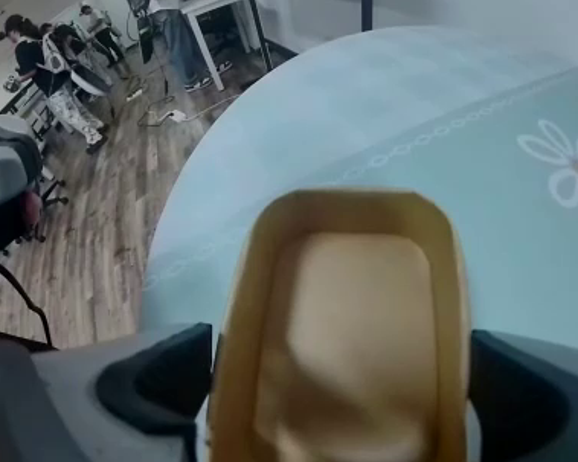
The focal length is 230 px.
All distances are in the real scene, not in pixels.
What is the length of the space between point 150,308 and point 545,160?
40.2 cm

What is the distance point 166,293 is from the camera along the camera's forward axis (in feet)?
0.596

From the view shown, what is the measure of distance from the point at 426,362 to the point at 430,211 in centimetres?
8.8

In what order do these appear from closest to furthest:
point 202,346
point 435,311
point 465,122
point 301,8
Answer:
point 202,346, point 435,311, point 465,122, point 301,8

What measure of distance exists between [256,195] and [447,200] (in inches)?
6.43

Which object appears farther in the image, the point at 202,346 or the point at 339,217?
the point at 339,217

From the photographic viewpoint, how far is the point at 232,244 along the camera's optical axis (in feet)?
0.615

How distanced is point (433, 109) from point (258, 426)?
1.097 ft

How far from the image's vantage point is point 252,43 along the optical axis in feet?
7.301

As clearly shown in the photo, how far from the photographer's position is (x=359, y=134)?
0.213 meters

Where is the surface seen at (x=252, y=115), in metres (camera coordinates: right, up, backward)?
(-0.050, 0.144, -0.273)

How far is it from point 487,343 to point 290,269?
9.9 cm

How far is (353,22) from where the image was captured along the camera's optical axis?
92.1cm

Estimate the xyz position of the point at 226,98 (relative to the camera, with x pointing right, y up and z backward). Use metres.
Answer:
(-0.571, 1.113, -1.814)

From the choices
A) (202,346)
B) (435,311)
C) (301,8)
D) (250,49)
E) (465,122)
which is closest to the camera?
(202,346)

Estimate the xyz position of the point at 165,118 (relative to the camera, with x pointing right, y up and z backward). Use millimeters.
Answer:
(-1189, 1018, -1964)

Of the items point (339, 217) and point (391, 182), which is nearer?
point (339, 217)

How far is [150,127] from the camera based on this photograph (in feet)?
6.473

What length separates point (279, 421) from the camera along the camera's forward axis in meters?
0.113

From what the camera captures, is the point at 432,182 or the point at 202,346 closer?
the point at 202,346

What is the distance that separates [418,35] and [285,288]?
1.744ft

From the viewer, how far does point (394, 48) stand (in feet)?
1.001

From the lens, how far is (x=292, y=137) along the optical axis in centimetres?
23.3
